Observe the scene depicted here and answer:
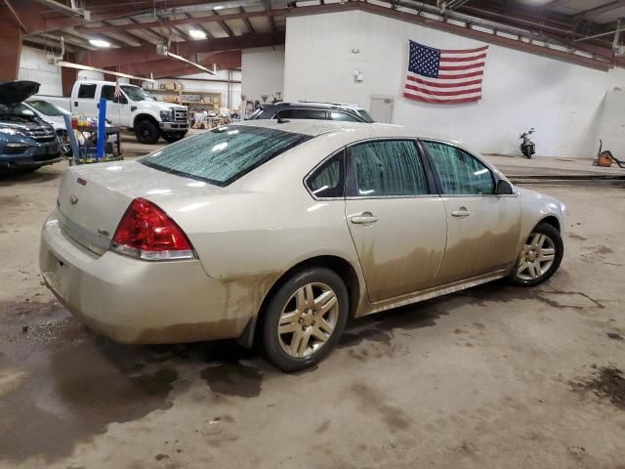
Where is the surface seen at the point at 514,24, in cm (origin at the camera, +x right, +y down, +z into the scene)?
(756, -786, 1731)

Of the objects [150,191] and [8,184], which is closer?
[150,191]

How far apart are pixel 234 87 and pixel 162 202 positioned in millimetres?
35155

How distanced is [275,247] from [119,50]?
24.8 meters

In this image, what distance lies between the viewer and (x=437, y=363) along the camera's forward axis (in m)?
2.88

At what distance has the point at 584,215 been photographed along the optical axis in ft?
26.0

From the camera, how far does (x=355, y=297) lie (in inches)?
112

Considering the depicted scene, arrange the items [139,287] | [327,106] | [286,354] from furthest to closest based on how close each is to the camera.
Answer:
[327,106], [286,354], [139,287]

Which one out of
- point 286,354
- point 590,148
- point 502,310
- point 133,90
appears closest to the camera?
point 286,354

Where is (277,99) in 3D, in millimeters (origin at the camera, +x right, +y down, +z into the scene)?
(-1417, -5527, 18859)

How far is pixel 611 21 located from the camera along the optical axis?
16.4 meters

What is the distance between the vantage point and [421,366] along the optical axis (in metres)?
2.83

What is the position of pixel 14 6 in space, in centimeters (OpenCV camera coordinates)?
(-874, -668, 1352)

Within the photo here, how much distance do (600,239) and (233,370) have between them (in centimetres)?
578

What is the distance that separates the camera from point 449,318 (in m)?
3.55

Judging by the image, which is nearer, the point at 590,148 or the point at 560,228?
the point at 560,228

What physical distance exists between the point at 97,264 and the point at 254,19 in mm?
18837

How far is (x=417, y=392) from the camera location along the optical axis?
8.40ft

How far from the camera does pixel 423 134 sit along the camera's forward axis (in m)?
3.27

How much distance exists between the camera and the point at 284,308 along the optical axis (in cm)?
251

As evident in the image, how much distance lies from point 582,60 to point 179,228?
20.6 metres

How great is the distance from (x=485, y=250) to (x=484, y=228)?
20 cm

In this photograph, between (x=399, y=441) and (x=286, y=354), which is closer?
(x=399, y=441)
